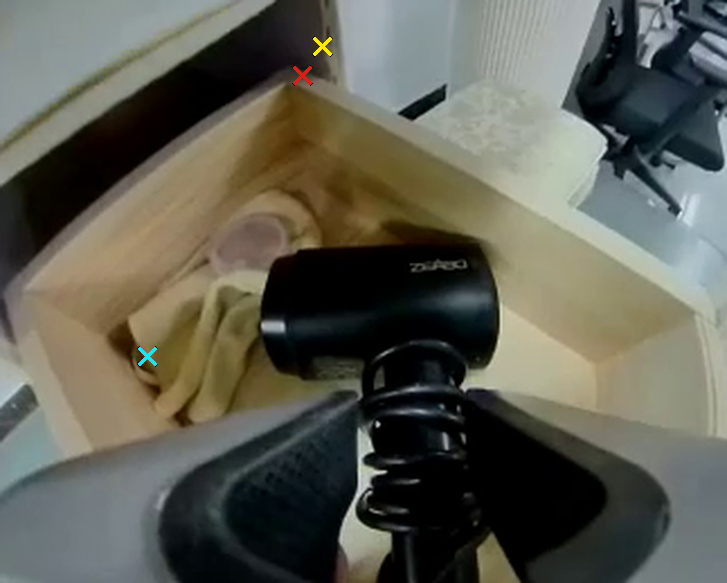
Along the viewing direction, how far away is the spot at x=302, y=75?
Approx. 0.204 metres

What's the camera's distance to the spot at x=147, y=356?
Approx. 0.217 metres

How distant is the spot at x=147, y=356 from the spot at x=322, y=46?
Approx. 0.236 metres

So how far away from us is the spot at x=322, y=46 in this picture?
Approx. 0.184 metres

